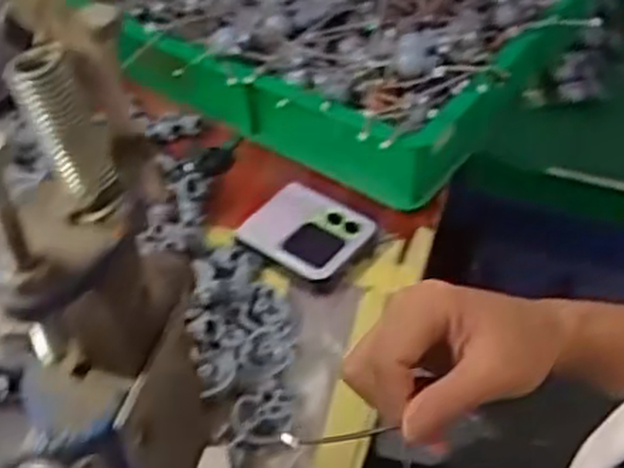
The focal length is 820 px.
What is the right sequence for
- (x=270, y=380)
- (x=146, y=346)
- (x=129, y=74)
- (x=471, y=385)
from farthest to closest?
(x=129, y=74), (x=270, y=380), (x=471, y=385), (x=146, y=346)

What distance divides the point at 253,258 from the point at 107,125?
0.42 meters

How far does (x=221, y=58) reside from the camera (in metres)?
0.70

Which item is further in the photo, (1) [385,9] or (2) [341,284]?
(1) [385,9]

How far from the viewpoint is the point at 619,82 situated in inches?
57.06

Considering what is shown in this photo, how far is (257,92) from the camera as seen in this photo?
698 millimetres

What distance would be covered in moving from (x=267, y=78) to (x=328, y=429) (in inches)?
11.96

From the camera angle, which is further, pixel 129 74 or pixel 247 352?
pixel 129 74

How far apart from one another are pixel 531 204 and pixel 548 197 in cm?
2.6

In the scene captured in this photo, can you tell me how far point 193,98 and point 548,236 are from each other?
1.818 ft

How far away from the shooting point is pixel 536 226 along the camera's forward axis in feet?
3.60

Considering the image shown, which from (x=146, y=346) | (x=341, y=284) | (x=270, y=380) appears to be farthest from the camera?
(x=341, y=284)

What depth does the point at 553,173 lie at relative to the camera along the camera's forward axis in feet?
3.64

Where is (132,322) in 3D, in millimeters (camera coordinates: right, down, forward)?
(-61, 30, 280)

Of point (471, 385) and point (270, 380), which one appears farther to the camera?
point (270, 380)

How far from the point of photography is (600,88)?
1445 mm

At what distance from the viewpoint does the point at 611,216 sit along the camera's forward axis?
3.660 ft

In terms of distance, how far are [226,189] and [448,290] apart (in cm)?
35.4

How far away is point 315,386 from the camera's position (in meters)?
0.57

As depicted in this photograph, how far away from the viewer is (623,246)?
1.14 m

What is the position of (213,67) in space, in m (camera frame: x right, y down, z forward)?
(-0.085, -0.144, 0.711)

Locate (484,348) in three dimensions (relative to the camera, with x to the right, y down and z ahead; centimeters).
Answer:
(8.3, 5.5, 39.7)

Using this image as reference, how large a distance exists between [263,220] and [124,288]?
0.38 metres
